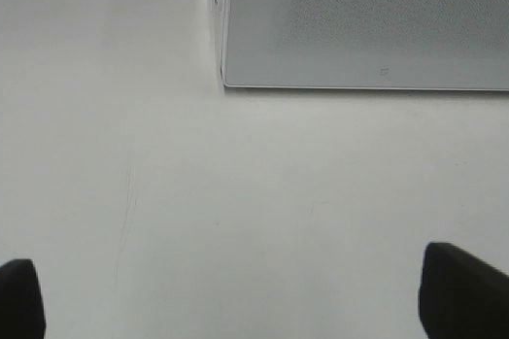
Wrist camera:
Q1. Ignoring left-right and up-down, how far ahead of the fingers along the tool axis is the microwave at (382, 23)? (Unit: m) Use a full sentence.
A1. For the fingertips to be even with the microwave at (382, 23), the arm must advance 0.400 m.

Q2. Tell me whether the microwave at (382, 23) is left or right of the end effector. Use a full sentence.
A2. To center on the microwave at (382, 23), the arm must translate right.

